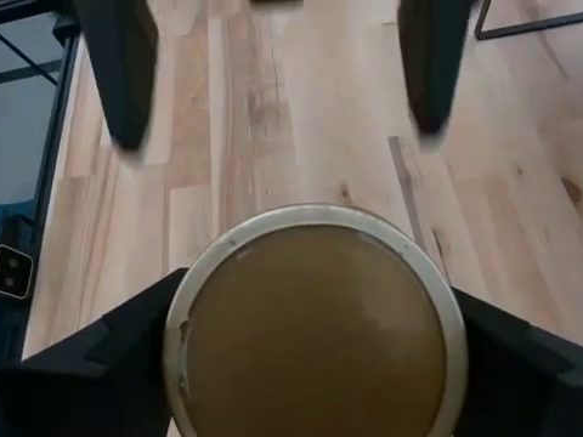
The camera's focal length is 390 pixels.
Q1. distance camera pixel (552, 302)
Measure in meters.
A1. Roughly 0.310 metres.

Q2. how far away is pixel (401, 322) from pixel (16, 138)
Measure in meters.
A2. Best guess: 1.897 metres.

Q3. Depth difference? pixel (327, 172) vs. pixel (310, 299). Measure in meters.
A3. by 0.311 metres

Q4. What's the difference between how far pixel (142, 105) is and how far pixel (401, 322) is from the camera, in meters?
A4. Just about 0.034 metres.

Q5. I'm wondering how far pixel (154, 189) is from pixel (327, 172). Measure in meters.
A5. About 0.178 metres.

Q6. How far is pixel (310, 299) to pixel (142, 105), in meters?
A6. My estimate is 0.072 metres.

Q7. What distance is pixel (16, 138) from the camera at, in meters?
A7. Approximately 1.536 metres.

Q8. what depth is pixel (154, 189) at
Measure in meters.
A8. Its depth is about 0.400 metres.

